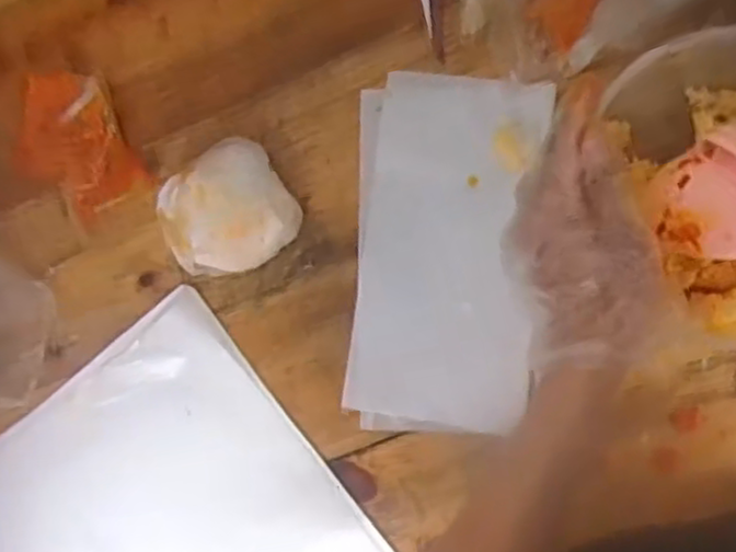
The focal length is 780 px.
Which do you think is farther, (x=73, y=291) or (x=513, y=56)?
(x=73, y=291)

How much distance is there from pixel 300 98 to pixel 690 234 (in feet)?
0.97

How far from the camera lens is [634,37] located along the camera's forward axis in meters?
0.54

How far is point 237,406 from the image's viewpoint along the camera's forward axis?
57.6cm

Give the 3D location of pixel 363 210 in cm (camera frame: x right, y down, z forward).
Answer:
(-0.4, -4.8, 57.8)

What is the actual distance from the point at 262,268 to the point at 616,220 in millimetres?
268

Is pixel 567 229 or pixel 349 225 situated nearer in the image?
pixel 567 229

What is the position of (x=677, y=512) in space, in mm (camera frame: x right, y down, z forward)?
(218, 166, 545)

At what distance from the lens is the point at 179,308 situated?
1.908 feet

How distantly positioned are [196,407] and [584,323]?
30.5 centimetres

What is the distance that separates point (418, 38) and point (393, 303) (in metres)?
0.20

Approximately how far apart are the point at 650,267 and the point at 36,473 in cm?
45.3

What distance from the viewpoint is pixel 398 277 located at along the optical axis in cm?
57.1

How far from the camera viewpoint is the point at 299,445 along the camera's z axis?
1.888 ft

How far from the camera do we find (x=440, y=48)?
57.9 cm

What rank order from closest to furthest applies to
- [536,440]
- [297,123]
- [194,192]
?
[536,440]
[194,192]
[297,123]

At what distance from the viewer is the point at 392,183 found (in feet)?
1.87

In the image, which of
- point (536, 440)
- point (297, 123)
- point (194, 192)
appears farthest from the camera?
point (297, 123)

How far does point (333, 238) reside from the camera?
0.58 metres

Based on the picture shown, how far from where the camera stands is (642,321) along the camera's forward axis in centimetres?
41.1

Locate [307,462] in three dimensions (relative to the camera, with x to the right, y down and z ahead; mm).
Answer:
(-45, 137, 575)

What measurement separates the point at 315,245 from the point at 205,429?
15.8 centimetres

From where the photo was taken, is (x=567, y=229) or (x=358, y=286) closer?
(x=567, y=229)
